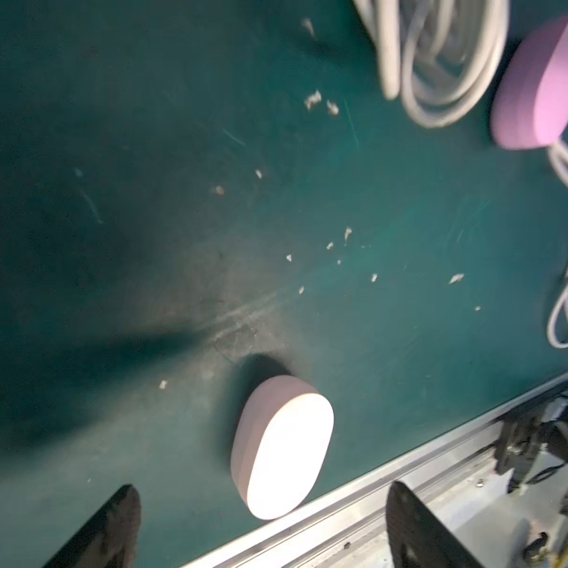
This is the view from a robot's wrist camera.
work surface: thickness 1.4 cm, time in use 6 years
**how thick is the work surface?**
the work surface is 1.4 cm thick.

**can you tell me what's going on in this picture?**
a gripper camera is looking down at a scuffed green surface with a pale oval object near a metal rail, and a pink object and coiled white cable at the top right.

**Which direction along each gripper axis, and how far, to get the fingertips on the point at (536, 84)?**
right by 13.8 centimeters / up by 11.0 centimeters / forward by 12.8 centimeters

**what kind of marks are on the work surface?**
it has pale scratches and scuffs, with little light flecks scattered over it.

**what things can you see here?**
there's a pale rounded object, a pink rounded object, some white cable, a metal rail and dark gripper fingers over a green surface.

